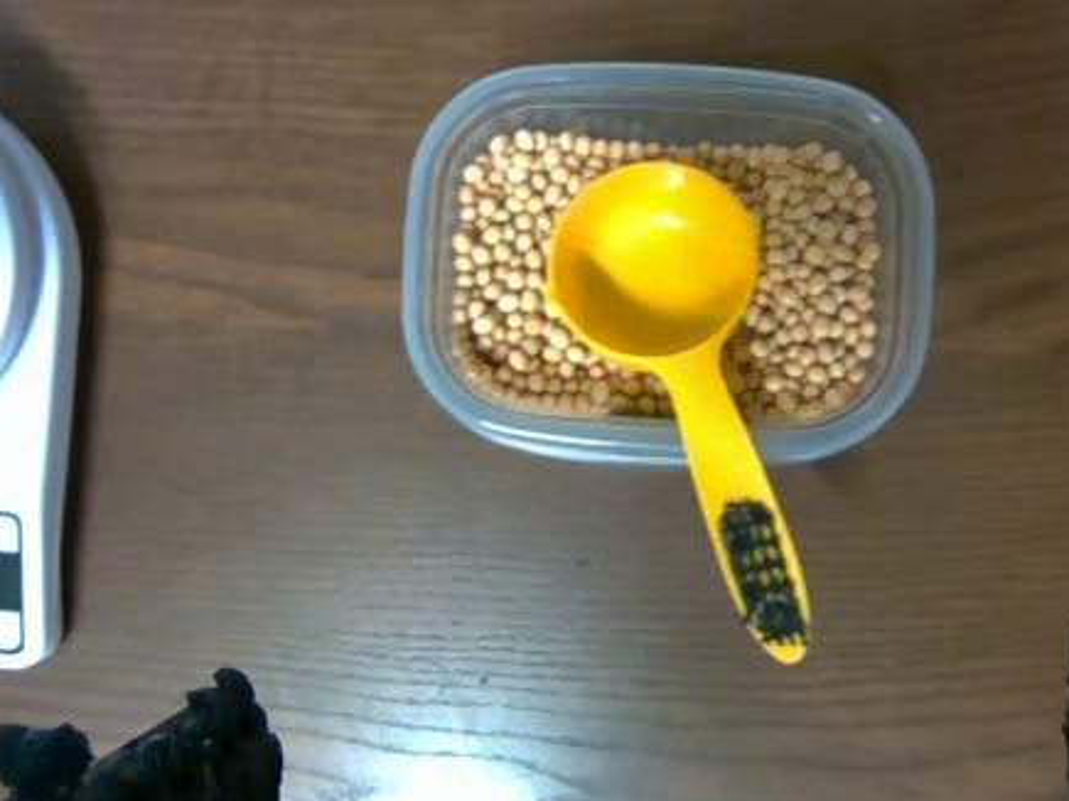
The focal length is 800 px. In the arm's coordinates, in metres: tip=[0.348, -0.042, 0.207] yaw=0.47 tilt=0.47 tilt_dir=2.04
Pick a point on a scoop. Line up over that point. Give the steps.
Scoop: pixel (654, 246)
Where the gripper would land: (643, 552)
Gap right in the picture ~ 0.004 m
Gap up in the picture ~ 0.103 m
Picture right, in the arm's axes = (cos(yaw), sin(yaw)) = (cos(0.47), sin(0.47)) = (0.892, 0.453)
Picture up, in the arm's axes = (-sin(yaw), cos(yaw)) = (-0.453, 0.892)
Move = gap right * picture right + gap up * picture up = 0.004 * (0.892, 0.453) + 0.103 * (-0.453, 0.892) = (-0.043, 0.094) m
Target = tip + move = (0.348, -0.042) + (-0.043, 0.094) = (0.305, 0.052) m
Length of the move = sqrt((-0.043)**2 + 0.094**2) = 0.103 m
Lined up before the move (within 0.02 m)? 0.103 >= 0.02, so no
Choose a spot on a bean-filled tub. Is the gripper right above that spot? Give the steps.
Bean-filled tub: pixel (903, 246)
Where the gripper would land: (643, 552)
Gap right in the picture ~ 0.080 m
Gap up in the picture ~ 0.101 m
Picture right, in the arm's axes = (cos(yaw), sin(yaw)) = (cos(0.47), sin(0.47)) = (0.892, 0.453)
Picture up, in the arm's axes = (-sin(yaw), cos(yaw)) = (-0.453, 0.892)
Move = gap right * picture right + gap up * picture up = 0.080 * (0.892, 0.453) + 0.101 * (-0.453, 0.892) = (0.026, 0.126) m
Target = tip + move = (0.348, -0.042) + (0.026, 0.126) = (0.374, 0.084) m
Length of the move = sqrt(0.026**2 + 0.126**2) = 0.129 m
Lined up (within 0.02 m)? 0.129 >= 0.02, so no
